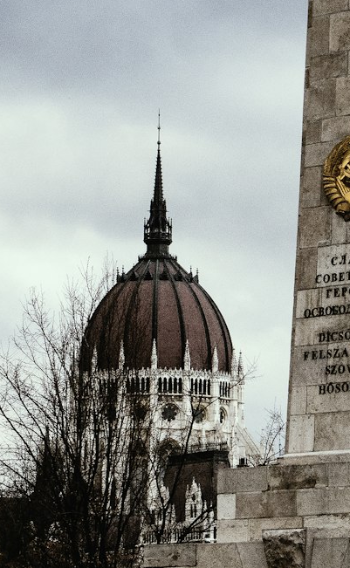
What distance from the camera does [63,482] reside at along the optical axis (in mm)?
54404

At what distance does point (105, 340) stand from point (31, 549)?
5.93 m

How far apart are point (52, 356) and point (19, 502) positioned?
4.68 metres

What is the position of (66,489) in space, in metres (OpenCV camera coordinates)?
(-2.55, 4.85, 53.91)

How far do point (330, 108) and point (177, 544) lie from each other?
546cm

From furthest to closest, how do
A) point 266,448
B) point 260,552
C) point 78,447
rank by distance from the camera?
point 266,448
point 78,447
point 260,552

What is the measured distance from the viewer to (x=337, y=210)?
26.7m

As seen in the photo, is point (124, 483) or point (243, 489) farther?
point (124, 483)

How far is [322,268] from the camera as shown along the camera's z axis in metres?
26.8

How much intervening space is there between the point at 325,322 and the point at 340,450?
1.59 m

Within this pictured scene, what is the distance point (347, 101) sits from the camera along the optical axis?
26904 millimetres

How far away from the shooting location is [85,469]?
179 ft

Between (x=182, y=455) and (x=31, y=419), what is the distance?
10551mm

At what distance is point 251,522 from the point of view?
2617 cm

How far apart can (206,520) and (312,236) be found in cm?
4163

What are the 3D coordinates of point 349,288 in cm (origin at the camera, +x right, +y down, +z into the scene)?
(203, 5, 2642)

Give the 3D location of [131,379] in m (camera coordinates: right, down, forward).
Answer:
(-1.14, 2.51, 59.74)

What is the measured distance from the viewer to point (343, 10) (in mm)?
27201

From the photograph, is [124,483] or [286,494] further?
[124,483]

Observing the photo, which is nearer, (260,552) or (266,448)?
(260,552)

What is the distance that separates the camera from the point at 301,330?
26888 millimetres

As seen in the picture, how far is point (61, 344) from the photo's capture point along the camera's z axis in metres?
57.3

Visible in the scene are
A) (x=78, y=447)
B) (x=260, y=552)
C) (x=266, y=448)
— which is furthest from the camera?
(x=266, y=448)
